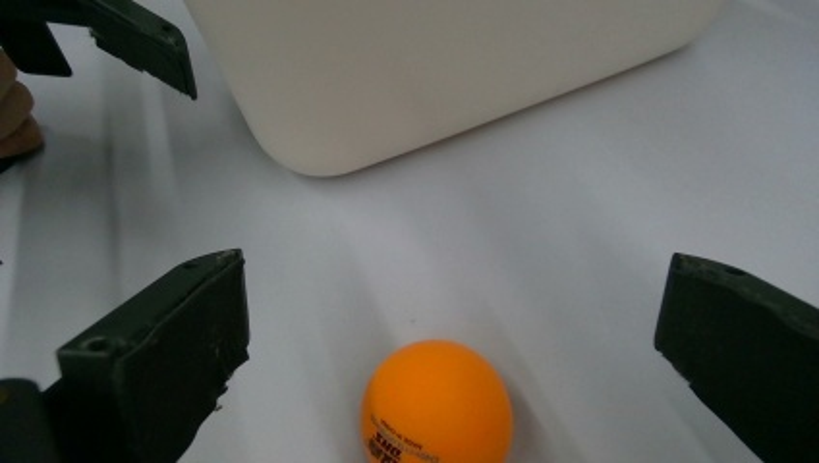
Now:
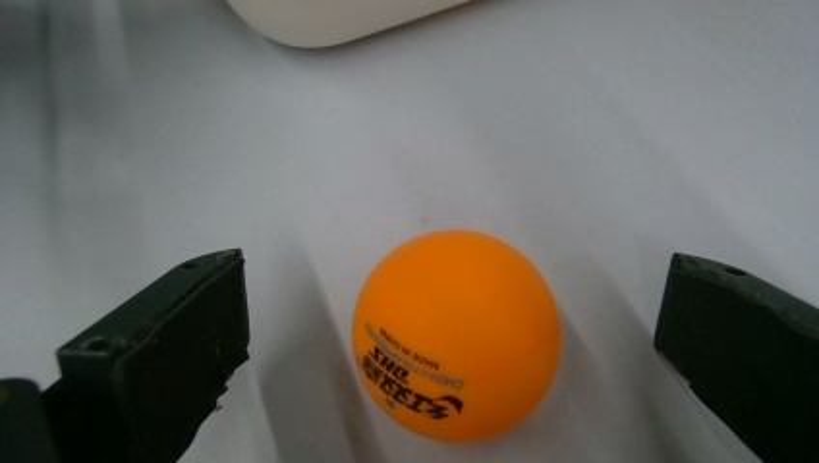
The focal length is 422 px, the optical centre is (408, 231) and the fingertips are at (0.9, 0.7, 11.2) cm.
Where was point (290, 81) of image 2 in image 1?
[306, 203]
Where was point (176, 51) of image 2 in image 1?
[214, 175]
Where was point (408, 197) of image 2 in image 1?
[403, 300]
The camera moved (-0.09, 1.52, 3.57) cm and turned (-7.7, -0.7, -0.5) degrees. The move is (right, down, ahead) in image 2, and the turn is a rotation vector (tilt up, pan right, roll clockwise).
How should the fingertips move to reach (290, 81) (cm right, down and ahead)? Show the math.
Match in image 1: (306, 203)
Lens distortion: small
Corrected for the turn = (306, 203) rotated by (7.7, 0.7, 0.5) degrees = (310, 144)
Shift in y = 144 - 81 = 63 px
Pixels from centre = 144 - 231 = -87 px
Depth = (focal length · move down - pixels from centre · move ahead) / shift = (422 · 1.52 - (-87) · 3.57) / 63 = (641.44 - (-310.59)) / 63 = 952.03 / 63 = 15.1 cm
Right of the camera = (x - centre x) · depth / focal length = (290 - 408) · 15.1 / 422 = -4.2 cm
Down from the camera = (y - centre y) · depth / focal length = (81 - 231) · 15.1 / 422 = -5.4 cm
Offset = (right, down, depth) - fingertips = (-4.2, -5.4, 15.1) - (0.9, 0.7, 11.2) = (-5.1, -6.1, 3.9) cm
Would the fingertips close on that exact spot? no
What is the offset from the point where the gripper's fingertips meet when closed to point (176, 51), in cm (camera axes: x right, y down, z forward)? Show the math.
Match in image 1: (214, 175)
Lens distortion: small
Corrected for the turn = (214, 175) rotated by (7.7, 0.7, 0.5) degrees = (216, 115)
Shift in y = 115 - 51 = 64 px
Pixels from centre = 115 - 231 = -116 px
Depth = (focal length · move down - pixels from centre · move ahead) / shift = (422 · 1.52 - (-116) · 3.57) / 64 = (641.44 - (-414.12)) / 64 = 1055.56 / 64 = 16.5 cm
Right of the camera = (x - centre x) · depth / focal length = (176 - 408) · 16.5 / 422 = -9.1 cm
Down from the camera = (y - centre y) · depth / focal length = (51 - 231) · 16.5 / 422 = -7.0 cm
Offset = (right, down, depth) - fingertips = (-9.1, -7.0, 16.5) - (0.9, 0.7, 11.2) = (-10.0, -7.7, 5.3) cm
Would the fingertips close on that exact spot? no
